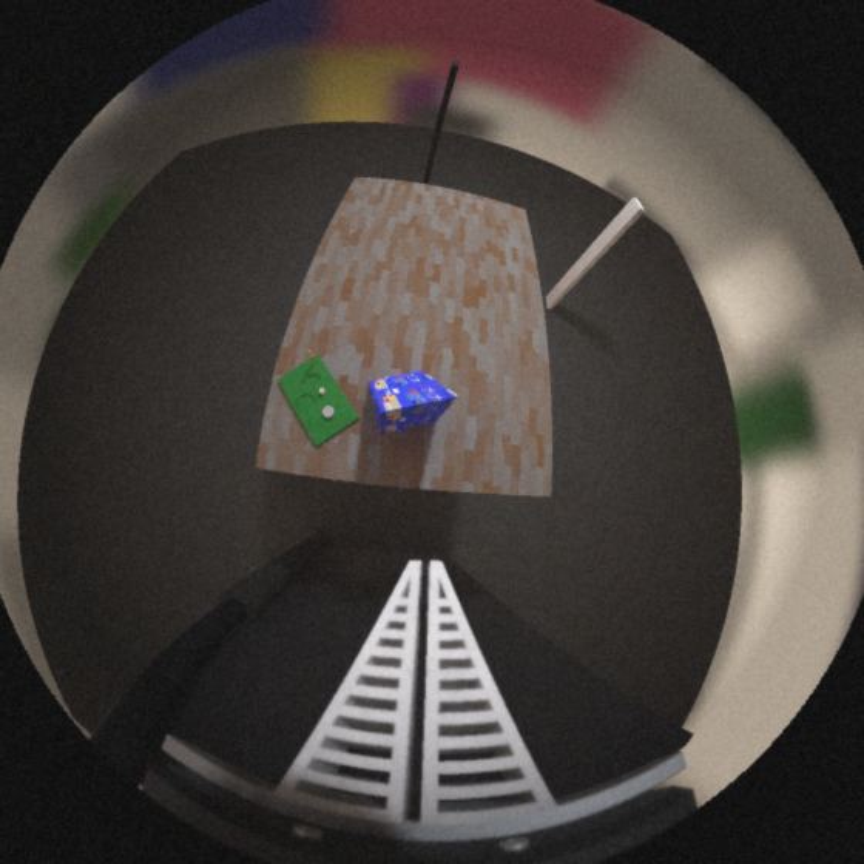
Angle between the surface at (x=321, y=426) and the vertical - 89°
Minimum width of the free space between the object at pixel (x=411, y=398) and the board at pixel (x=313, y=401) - 34 mm
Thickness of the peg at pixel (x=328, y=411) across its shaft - 23 mm
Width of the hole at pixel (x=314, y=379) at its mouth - 27 mm
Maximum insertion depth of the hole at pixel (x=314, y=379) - 4 mm
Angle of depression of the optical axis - 75°
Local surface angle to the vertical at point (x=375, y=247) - 90°
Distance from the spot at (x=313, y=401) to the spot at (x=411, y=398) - 237 mm
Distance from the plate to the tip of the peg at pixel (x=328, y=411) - 7 mm
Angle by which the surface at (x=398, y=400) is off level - 55°
